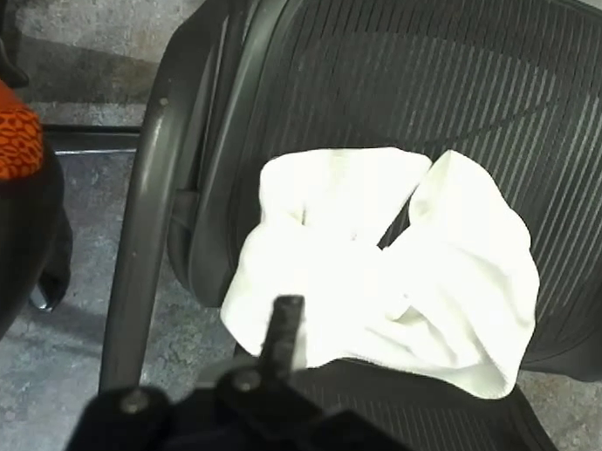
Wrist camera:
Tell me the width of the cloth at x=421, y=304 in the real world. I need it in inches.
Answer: 12.0 in
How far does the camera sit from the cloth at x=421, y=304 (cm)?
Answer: I'd estimate 67.2 cm.
